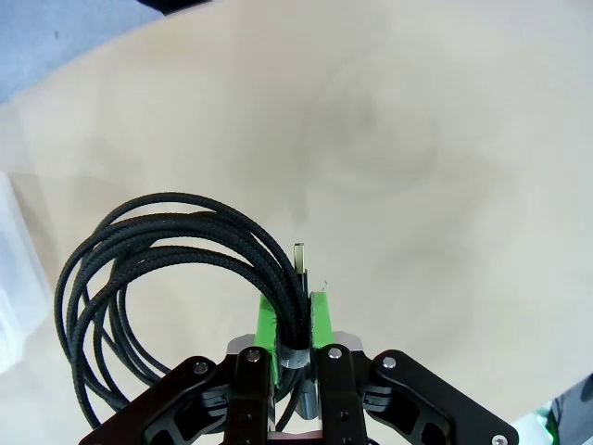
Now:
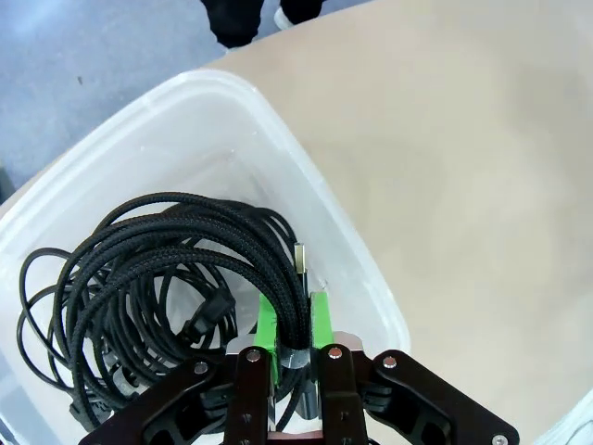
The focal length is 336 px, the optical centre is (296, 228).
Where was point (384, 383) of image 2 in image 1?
on the gripper
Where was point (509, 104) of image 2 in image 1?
[245, 150]
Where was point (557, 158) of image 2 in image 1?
[314, 224]
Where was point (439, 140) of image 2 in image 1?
[141, 185]
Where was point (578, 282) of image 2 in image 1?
hidden
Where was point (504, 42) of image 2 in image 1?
[273, 70]
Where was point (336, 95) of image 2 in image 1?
[66, 136]
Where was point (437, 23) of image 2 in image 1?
[181, 55]
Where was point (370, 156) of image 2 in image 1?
[80, 192]
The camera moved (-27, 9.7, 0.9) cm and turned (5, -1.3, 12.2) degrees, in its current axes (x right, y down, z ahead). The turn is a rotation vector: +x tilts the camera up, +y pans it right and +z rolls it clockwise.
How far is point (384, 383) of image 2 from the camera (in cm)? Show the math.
In image 1: it moves with the camera, so can't triangulate
Depth ≈ 9.7 cm
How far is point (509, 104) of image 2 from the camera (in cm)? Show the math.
In image 1: (245, 150)
Lens distortion: too large to triangulate
Depth ≈ 28.5 cm
